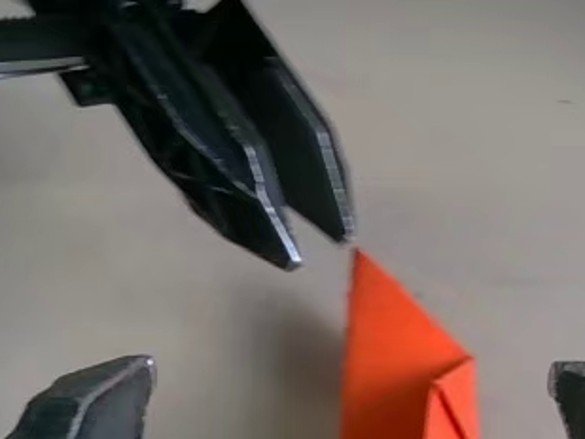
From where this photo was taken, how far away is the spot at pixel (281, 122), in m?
0.205
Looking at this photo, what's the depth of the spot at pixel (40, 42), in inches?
7.4
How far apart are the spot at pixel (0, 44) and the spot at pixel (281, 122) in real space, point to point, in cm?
7.2
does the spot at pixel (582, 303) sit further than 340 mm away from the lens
nope
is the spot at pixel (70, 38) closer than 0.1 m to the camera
nope
